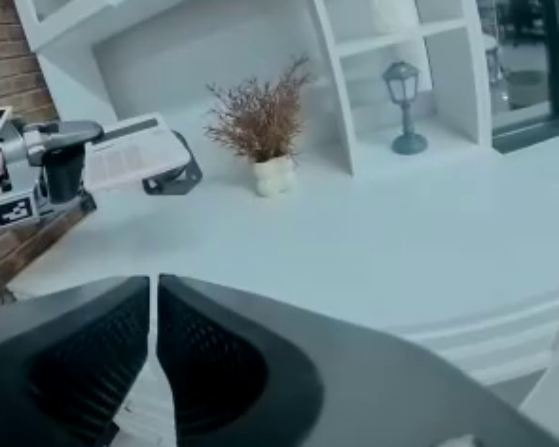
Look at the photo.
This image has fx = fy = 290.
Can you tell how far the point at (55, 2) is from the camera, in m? Depth: 0.40 m.
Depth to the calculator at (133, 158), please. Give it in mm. 287 mm from the camera.
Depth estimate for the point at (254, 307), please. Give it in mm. 92 mm, roughly.
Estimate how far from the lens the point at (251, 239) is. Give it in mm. That's 521 mm.
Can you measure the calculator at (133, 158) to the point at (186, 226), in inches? Roughly 12 in in a straight line.
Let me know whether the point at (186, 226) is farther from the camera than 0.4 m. yes
